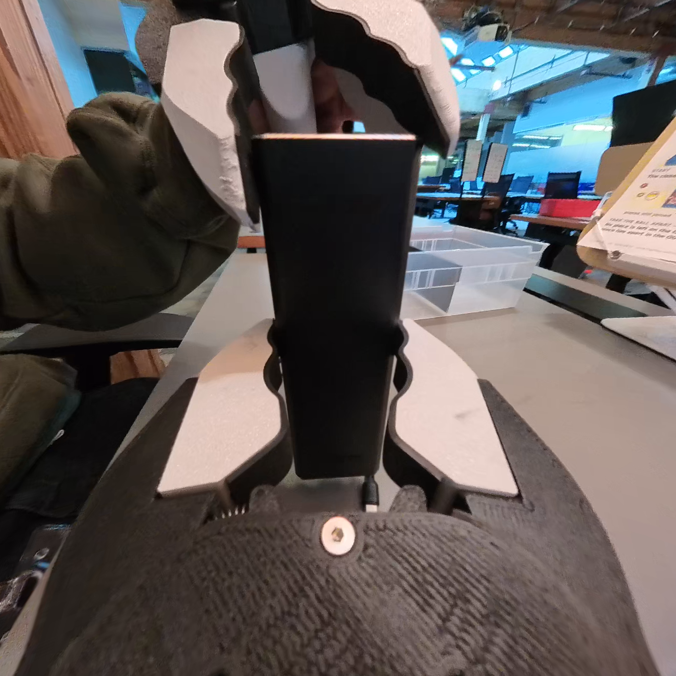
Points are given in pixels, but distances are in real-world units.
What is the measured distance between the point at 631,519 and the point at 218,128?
0.286 m

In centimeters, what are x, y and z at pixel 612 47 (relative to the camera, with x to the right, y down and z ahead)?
(443.5, -469.7, 458.4)

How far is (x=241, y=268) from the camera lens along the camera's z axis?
64.9 cm

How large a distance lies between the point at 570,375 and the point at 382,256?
322 mm

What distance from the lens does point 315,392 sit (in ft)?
0.403

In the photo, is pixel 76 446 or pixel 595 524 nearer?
pixel 595 524

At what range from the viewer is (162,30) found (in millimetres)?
106

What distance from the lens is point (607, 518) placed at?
0.173 m

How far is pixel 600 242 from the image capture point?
0.359 meters

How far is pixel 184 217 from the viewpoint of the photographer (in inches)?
7.81

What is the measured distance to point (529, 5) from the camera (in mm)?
4091

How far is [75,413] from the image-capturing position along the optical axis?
282 millimetres

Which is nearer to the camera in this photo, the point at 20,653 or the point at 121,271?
the point at 20,653

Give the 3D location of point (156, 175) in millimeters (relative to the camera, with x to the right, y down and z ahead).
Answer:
(-119, -106, 186)

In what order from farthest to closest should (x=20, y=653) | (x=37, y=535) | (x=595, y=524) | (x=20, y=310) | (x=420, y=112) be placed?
(x=20, y=310), (x=37, y=535), (x=20, y=653), (x=420, y=112), (x=595, y=524)

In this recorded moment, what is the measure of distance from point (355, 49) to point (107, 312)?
0.278 metres

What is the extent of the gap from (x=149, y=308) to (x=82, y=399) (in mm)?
141
